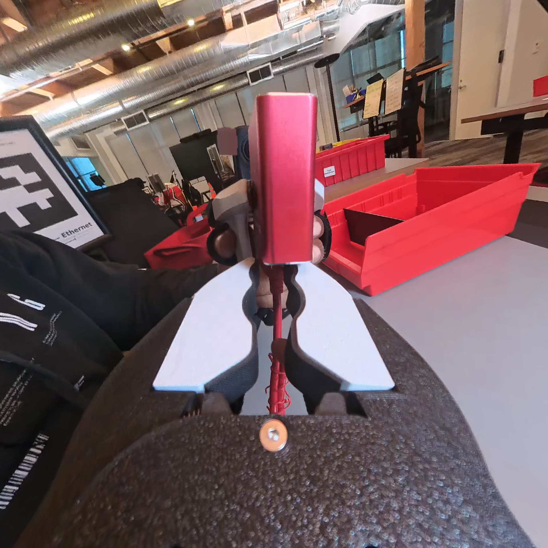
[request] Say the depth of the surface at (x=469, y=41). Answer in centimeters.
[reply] 388.1 cm
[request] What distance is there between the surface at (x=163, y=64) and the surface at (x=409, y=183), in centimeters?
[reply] 576.2 cm
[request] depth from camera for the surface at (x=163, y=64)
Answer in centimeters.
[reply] 426.2 cm
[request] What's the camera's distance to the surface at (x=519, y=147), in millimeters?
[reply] 1780 mm
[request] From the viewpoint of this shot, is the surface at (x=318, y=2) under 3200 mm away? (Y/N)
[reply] N
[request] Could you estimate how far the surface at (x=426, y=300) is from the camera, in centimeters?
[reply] 30.5 cm
